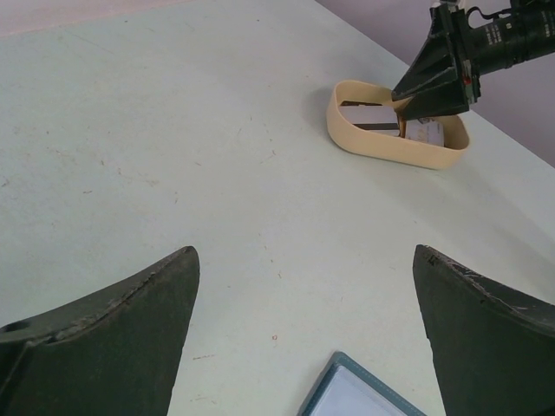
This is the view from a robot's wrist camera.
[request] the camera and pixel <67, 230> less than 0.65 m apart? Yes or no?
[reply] Yes.
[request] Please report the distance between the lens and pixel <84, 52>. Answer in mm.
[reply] About 466 mm.
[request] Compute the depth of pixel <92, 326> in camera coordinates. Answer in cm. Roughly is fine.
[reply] About 8 cm.
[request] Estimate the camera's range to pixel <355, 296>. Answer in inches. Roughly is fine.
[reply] About 14 in.
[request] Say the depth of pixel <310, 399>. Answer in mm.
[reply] About 282 mm.
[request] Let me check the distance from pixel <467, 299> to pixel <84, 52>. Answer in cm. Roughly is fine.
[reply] About 51 cm.
